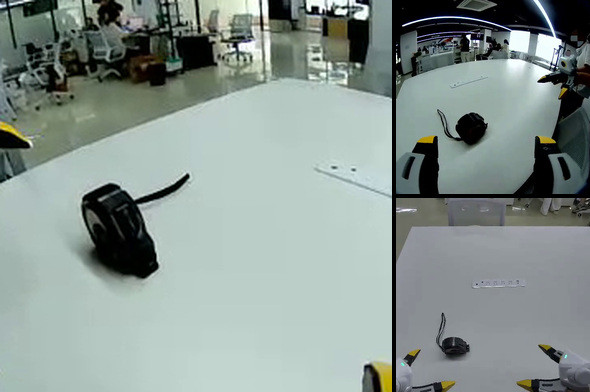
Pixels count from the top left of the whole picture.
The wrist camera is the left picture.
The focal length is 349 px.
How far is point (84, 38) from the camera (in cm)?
488.1
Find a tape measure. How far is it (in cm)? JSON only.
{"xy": [121, 229], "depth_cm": 36.2}
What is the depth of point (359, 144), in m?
0.62
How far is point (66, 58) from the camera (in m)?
4.98
